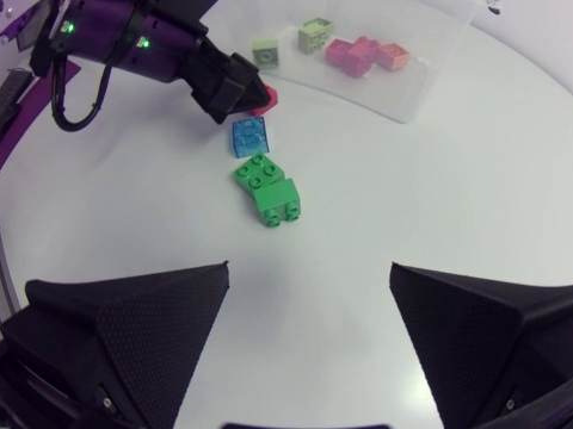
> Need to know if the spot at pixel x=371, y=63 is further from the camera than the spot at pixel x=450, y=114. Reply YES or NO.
NO
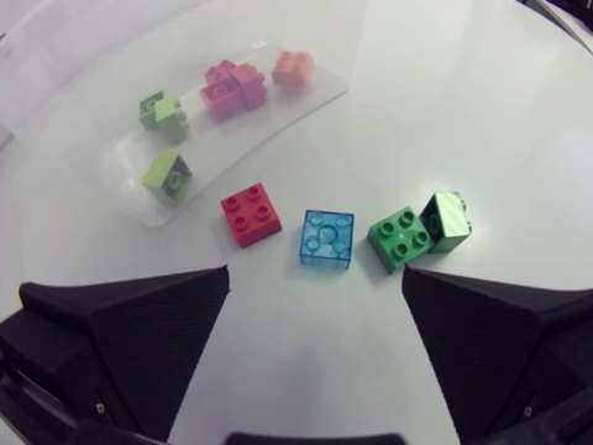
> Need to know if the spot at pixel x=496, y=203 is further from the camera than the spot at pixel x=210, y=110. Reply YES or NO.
YES
